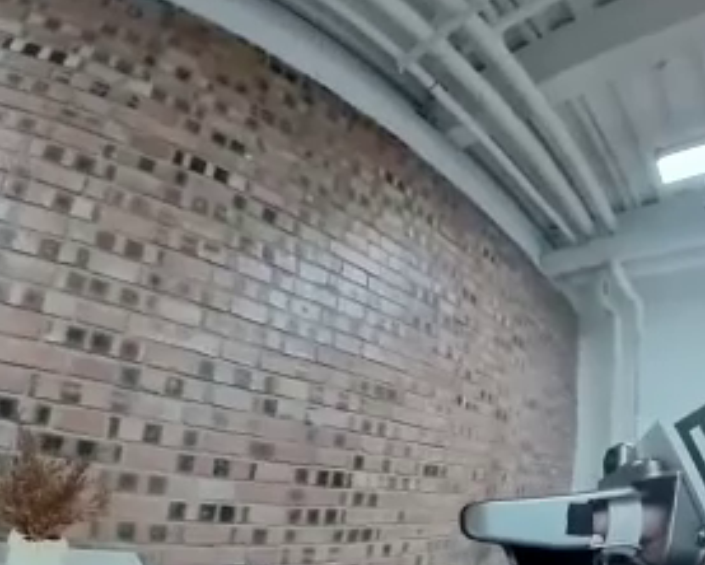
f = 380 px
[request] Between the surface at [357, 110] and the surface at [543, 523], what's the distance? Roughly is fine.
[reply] About 64 in.
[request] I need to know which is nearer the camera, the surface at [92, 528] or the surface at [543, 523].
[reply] The surface at [543, 523].
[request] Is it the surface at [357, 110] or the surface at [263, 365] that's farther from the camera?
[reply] The surface at [357, 110].
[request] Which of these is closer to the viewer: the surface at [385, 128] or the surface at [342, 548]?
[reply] The surface at [342, 548].
